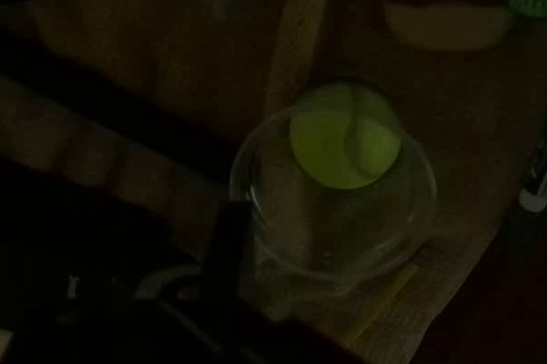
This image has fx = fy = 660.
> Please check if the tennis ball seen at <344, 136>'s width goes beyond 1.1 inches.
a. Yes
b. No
a
